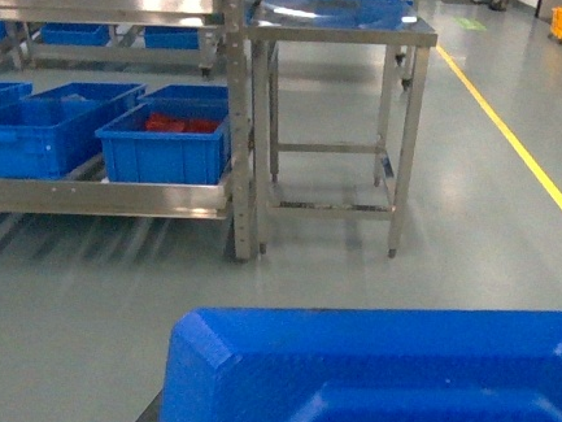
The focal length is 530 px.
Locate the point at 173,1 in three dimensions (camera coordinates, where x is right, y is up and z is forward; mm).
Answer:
(-259, 506, 1297)

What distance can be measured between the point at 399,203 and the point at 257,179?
491mm

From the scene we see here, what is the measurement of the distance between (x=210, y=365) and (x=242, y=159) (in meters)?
1.599

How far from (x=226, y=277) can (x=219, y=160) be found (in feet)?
1.368

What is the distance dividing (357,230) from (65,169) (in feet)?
3.530

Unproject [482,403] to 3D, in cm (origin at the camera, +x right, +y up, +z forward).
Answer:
(2.5, -2.4, 6.3)

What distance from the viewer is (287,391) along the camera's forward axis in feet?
0.229

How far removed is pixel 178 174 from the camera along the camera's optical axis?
5.199 feet

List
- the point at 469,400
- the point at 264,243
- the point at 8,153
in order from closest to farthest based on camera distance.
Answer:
the point at 469,400, the point at 8,153, the point at 264,243

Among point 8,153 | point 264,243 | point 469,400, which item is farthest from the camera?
point 264,243

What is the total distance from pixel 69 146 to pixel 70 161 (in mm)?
49

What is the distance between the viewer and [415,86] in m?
1.571

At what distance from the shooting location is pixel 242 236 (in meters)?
1.807

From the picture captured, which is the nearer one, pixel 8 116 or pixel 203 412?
pixel 203 412

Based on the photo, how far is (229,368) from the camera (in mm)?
70

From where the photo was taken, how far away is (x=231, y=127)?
1598 mm

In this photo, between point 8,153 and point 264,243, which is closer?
point 8,153

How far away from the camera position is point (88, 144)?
1.815m

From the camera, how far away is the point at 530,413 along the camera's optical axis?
61 millimetres

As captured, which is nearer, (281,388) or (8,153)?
(281,388)

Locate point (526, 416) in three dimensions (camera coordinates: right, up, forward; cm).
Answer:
(3.0, -2.5, 6.1)

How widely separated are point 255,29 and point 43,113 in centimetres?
93.4

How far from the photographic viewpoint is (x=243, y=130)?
1.607 metres
